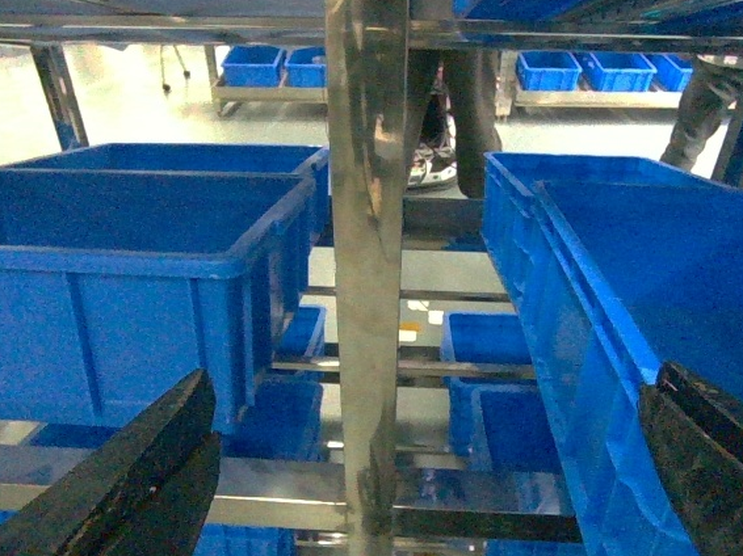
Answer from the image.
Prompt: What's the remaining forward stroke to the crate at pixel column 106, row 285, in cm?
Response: 27.7 centimeters

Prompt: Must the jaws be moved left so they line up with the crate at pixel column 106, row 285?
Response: yes

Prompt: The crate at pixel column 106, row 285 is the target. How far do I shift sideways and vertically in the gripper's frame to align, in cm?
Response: 23.0 centimeters to the left / 16.3 centimeters down

